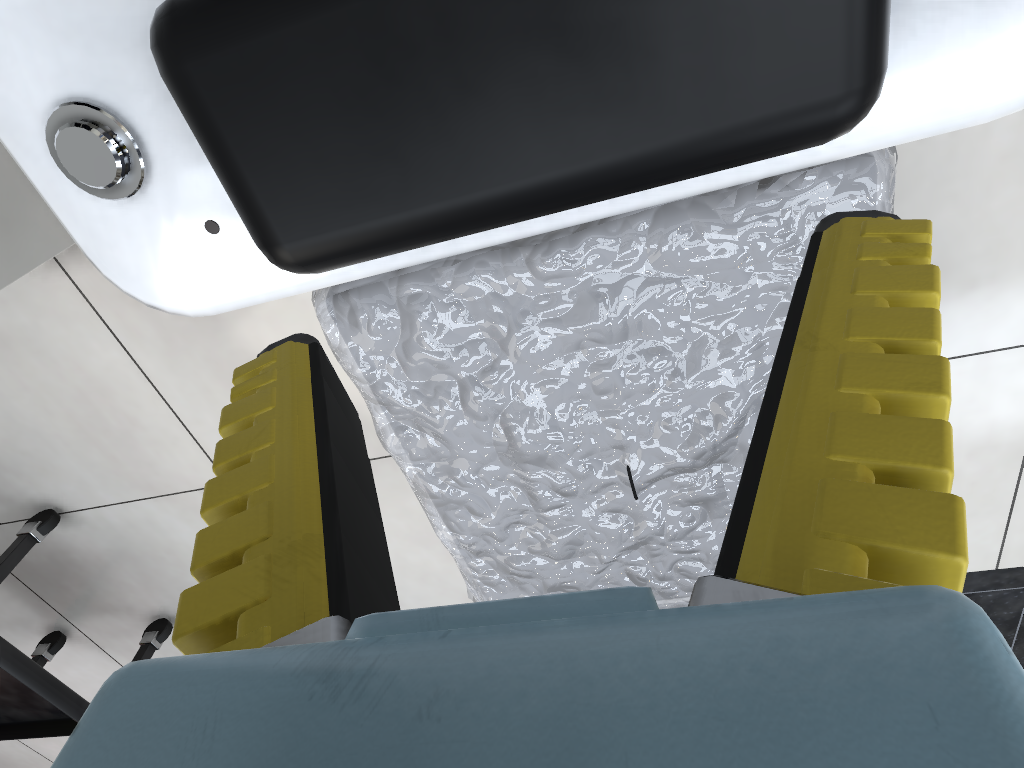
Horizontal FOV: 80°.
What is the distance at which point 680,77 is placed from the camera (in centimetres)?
21.5

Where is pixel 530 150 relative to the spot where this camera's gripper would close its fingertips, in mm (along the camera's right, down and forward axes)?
(-3, -78, 94)

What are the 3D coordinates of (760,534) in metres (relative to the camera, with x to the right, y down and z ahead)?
(0.027, 0.016, 0.066)

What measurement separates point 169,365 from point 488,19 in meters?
0.833

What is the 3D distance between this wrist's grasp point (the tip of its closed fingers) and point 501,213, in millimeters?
129

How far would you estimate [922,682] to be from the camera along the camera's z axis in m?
0.040

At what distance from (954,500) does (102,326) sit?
1.001 meters

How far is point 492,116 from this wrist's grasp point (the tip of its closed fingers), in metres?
0.126

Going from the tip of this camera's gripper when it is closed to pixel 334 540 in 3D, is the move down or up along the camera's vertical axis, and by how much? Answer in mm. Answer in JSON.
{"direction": "down", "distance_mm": 34}

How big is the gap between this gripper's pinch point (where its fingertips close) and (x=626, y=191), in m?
0.135

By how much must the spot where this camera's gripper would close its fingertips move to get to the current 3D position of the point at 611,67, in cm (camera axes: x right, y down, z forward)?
(2.5, -10.0, 7.5)

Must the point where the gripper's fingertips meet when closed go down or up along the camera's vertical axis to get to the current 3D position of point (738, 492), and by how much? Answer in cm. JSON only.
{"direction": "down", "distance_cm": 2.5}

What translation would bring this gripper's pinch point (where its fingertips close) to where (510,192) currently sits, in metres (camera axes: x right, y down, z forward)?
(-0.011, -0.065, 0.105)

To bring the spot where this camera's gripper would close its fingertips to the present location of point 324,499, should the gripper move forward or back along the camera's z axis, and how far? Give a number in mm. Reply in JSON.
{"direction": "back", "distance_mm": 46}

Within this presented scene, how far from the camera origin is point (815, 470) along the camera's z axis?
7.0 centimetres

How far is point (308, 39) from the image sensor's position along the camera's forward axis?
217mm

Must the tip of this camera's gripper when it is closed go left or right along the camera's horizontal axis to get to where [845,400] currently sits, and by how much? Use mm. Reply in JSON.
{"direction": "right", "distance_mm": 32}

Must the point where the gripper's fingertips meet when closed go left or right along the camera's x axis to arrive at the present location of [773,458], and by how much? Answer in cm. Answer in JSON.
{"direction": "right", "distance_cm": 2.2}

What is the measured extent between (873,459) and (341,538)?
6.9cm

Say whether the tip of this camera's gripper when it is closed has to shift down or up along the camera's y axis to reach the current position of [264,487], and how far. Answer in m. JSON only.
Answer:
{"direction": "down", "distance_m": 0.028}
